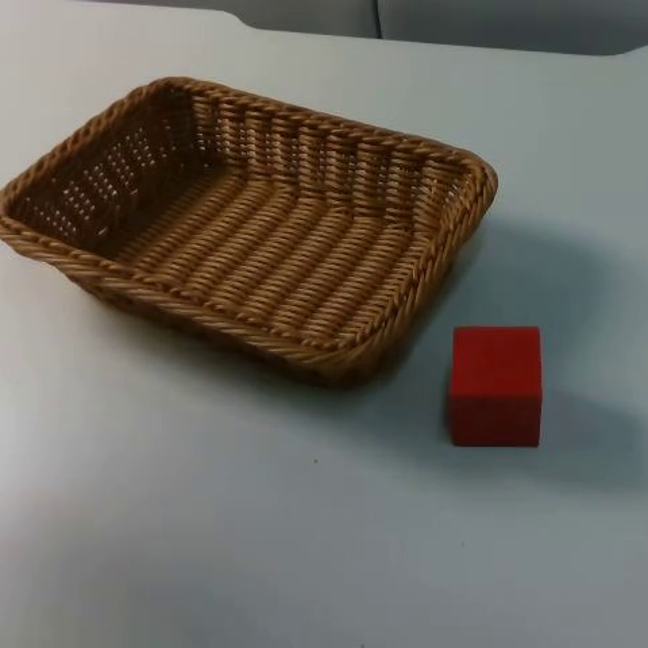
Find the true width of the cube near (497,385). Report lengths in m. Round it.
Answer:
About 0.05 m.
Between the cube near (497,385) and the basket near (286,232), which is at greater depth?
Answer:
The basket.
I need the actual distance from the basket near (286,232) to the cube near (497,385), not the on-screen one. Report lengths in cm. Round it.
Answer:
About 24 cm.
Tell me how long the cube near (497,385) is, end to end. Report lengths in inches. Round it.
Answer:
About 3 in.
